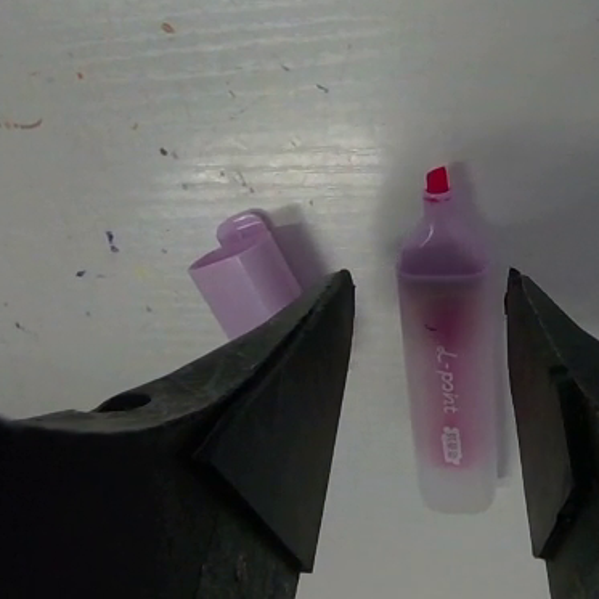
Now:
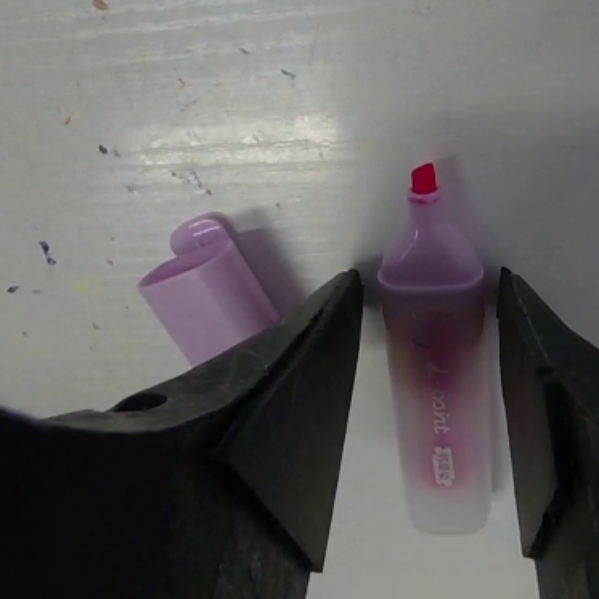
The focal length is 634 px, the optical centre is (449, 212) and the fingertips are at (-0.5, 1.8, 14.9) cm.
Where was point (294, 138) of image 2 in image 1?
[326, 144]
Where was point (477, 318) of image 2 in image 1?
[485, 306]
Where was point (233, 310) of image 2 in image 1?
[269, 295]
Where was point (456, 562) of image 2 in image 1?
[464, 542]
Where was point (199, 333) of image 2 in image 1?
[239, 314]
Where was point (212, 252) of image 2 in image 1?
[252, 243]
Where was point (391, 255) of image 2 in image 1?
[407, 248]
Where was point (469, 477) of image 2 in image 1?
[477, 456]
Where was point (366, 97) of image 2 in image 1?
[390, 109]
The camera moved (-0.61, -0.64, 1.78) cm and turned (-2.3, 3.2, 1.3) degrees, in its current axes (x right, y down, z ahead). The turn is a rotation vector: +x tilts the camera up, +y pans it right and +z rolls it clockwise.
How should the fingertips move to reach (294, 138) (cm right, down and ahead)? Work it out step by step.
In image 1: (326, 144)
Lens distortion: small
With the camera's turn undone = (326, 144) rotated by (2.3, -3.2, -1.3) degrees = (286, 120)
Shift in y = 120 - 138 = -18 px
Pixels from centre = 120 - 212 = -92 px
Depth = (focal length * move down - pixels from centre * move ahead) / shift = (634 * (-0.64) - (-92) * 1.78) / (-18) = (-405.76 - (-163.76)) / (-18) = -242 / (-18) = 13.4 cm
Right of the camera = (x - centre x) * depth / focal length = (294 - 449) * 13.4 / 634 = -3.3 cm
Down from the camera = (y - centre y) * depth / focal length = (138 - 212) * 13.4 / 634 = -1.6 cm
Offset = (right, down, depth) - fingertips = (-3.3, -1.6, 13.4) - (-0.5, 1.8, 14.9) = (-2.8, -3.4, -1.5) cm
Would the fingertips close on that exact spot? no
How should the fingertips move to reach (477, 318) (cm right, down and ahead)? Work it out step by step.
In image 1: (485, 306)
Lens distortion: small
With the camera's turn undone = (485, 306) rotated by (2.3, -3.2, -1.3) degrees = (451, 280)
Shift in y = 280 - 318 = -38 px
Pixels from centre = 280 - 212 = 68 px
Depth = (focal length * move down - pixels from centre * move ahead) / shift = (634 * (-0.64) - 68 * 1.78) / (-38) = (-405.76 - 121.04) / (-38) = -526.8 / (-38) = 13.9 cm
Right of the camera = (x - centre x) * depth / focal length = (477 - 449) * 13.9 / 634 = 0.6 cm
Down from the camera = (y - centre y) * depth / focal length = (318 - 212) * 13.9 / 634 = 2.3 cm
Offset = (right, down, depth) - fingertips = (0.6, 2.3, 13.9) - (-0.5, 1.8, 14.9) = (1.1, 0.5, -1.0) cm
Would the fingertips close on that exact spot? yes
